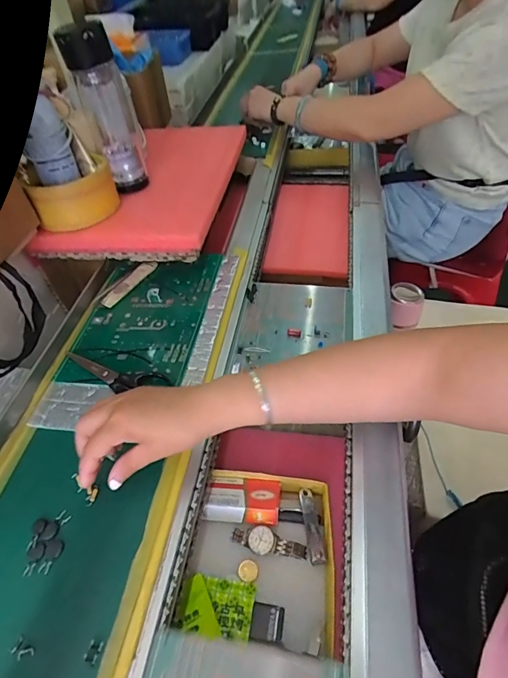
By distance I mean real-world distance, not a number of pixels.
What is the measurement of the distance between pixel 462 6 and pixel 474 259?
0.52 metres

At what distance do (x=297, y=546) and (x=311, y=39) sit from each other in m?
1.82

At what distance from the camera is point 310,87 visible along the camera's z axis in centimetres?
92.6

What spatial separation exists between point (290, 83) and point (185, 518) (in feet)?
3.03

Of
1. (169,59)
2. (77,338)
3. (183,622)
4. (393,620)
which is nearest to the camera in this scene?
(393,620)

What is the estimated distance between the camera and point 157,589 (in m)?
0.34

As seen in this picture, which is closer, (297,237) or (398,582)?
(398,582)

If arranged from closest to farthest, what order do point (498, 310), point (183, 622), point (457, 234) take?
point (183, 622) → point (498, 310) → point (457, 234)

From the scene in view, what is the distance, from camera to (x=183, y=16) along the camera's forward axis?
1250 millimetres

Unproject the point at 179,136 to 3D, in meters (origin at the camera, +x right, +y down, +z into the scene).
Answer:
(-0.137, -0.374, 0.762)

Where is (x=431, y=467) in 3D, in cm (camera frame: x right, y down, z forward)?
(24.6, 17.8, 57.1)

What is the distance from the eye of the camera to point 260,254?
25.79 inches

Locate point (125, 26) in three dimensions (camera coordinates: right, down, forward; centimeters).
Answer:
(-32.1, -77.9, 102.9)

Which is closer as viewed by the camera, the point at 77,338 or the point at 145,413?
the point at 145,413

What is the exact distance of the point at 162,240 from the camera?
0.55 metres

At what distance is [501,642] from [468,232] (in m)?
0.86

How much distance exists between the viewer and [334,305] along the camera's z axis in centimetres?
55.0

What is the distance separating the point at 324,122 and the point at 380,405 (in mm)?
640

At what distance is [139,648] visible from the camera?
1.015 feet

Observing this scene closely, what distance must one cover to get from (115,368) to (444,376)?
34.7cm

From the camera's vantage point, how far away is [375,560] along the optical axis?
1.087ft

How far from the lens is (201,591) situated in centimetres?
39.9

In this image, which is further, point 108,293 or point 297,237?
point 297,237
